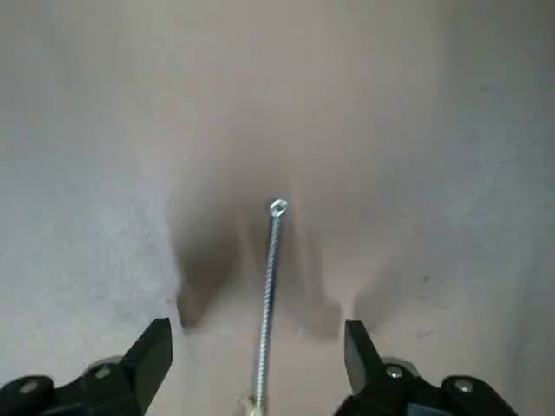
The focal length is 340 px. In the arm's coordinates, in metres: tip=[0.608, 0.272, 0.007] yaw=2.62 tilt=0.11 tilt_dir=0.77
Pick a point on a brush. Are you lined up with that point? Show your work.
Brush: pixel (270, 261)
Spot straight below the gripper: (260, 327)
Error right in the image: about 0.005 m
Error up in the image: about 0.033 m
Image right, in the arm's axes = (cos(yaw), sin(yaw)) = (cos(2.62), sin(2.62)) = (-0.867, 0.498)
Image up, in the arm's axes = (-sin(yaw), cos(yaw)) = (-0.498, -0.867)
Move = error right * image right + error up * image up = 0.005 * (-0.867, 0.498) + 0.033 * (-0.498, -0.867) = (-0.021, -0.026) m
New position = tip + move = (0.608, 0.272) + (-0.021, -0.026) = (0.587, 0.246) m
Length of the move = sqrt((-0.021)^2 + (-0.026)^2) = 0.033 m
Lined up (within 0.02 m)? 0.033 >= 0.02, so no
